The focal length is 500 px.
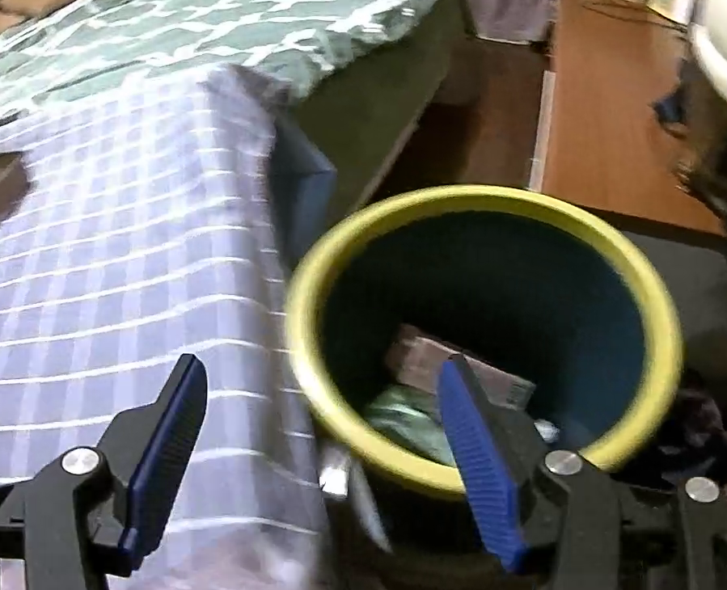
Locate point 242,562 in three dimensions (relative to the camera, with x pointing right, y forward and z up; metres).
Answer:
(-0.038, 0.145, -0.090)

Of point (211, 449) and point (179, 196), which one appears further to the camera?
point (179, 196)

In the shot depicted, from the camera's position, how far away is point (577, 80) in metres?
0.795

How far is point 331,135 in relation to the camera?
101.8 centimetres

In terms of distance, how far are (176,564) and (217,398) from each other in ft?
0.233

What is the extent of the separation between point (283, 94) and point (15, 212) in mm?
283

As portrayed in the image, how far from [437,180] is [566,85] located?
928 millimetres

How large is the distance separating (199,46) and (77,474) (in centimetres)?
126.5

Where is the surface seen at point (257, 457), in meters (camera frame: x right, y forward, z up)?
(-0.038, 0.176, -0.062)

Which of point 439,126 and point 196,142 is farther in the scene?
point 439,126

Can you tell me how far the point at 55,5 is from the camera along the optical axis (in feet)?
5.957

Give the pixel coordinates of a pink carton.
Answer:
[435,356]

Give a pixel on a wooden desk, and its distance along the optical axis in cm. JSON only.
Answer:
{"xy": [609, 102], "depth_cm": 72.6}

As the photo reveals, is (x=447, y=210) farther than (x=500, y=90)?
No

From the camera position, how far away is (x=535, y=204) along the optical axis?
0.344 m

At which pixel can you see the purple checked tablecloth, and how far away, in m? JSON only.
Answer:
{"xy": [99, 280], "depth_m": 0.252}

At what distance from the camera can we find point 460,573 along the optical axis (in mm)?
408

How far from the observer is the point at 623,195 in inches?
21.40

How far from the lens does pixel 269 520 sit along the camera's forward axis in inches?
6.32

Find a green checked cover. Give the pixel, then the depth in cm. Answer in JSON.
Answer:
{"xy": [196, 29], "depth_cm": 124.7}

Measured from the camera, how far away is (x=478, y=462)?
0.088 metres
